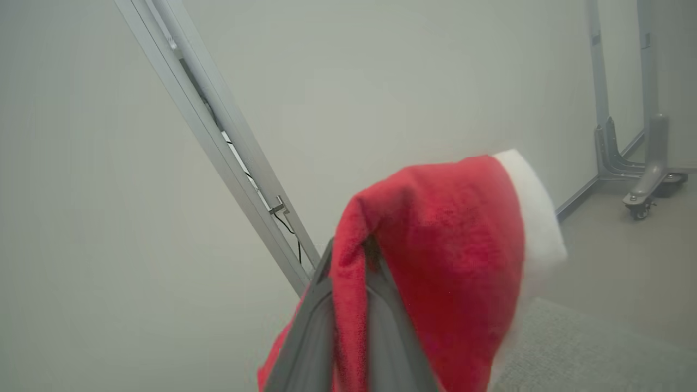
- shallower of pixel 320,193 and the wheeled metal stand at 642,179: Pixel 320,193
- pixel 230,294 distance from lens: 0.429 m
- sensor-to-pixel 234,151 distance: 0.398 m
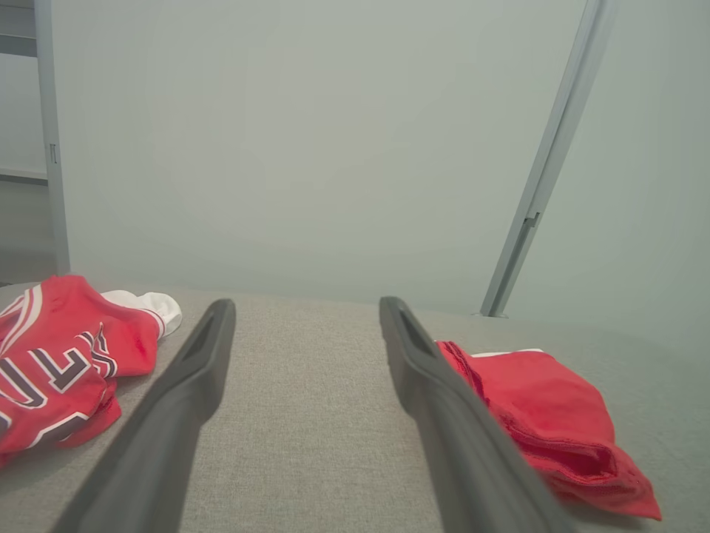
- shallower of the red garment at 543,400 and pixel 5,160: The red garment at 543,400
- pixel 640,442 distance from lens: 0.344 m
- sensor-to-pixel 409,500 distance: 0.237 m
